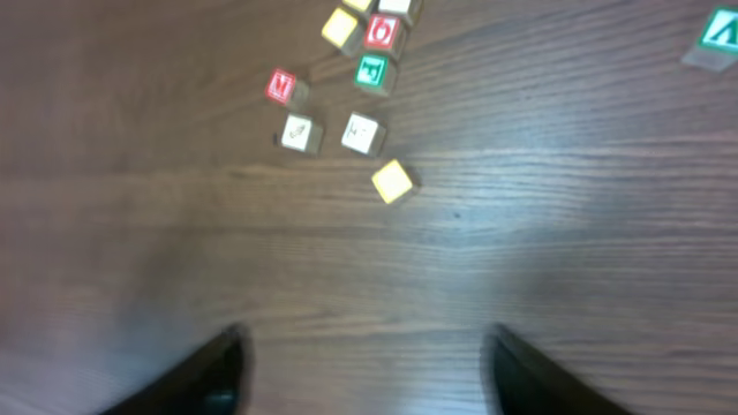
Prompt: the cube @ column 364, row 134, width
Use centimetres.
Response: 4

Prompt: How far is the cube @ column 364, row 134 from where the picture was taken? Use centimetres.
Response: 36

